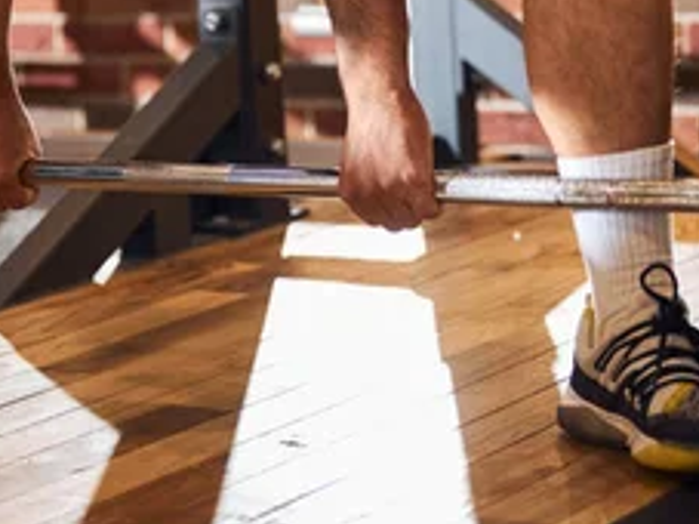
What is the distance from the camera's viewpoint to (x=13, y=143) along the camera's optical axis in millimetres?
1883

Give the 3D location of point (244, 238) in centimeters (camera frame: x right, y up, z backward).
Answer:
(-13, 3, -293)

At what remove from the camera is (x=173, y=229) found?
288 centimetres

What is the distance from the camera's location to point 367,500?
5.71 ft

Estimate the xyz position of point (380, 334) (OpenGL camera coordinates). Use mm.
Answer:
(31, -72, -2332)

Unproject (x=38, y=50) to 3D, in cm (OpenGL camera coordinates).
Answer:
(-53, 36, -394)

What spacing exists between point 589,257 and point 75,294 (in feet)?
2.94

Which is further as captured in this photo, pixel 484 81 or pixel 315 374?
pixel 484 81

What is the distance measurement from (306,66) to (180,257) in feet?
3.12

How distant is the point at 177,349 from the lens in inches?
90.6

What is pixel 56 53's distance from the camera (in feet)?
12.9

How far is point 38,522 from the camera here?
5.63 feet

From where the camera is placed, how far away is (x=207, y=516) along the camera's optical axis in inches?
67.7

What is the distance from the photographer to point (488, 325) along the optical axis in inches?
92.8

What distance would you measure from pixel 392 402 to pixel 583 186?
1.50ft

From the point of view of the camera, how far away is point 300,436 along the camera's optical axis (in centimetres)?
195

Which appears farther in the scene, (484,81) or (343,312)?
(484,81)

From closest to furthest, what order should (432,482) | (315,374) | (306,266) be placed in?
(432,482)
(315,374)
(306,266)

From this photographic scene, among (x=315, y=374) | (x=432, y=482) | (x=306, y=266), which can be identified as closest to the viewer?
(x=432, y=482)

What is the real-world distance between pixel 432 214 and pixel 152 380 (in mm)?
568

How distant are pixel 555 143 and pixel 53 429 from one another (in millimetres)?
500

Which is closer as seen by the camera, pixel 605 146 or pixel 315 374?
pixel 605 146

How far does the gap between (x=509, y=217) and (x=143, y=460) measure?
118 centimetres
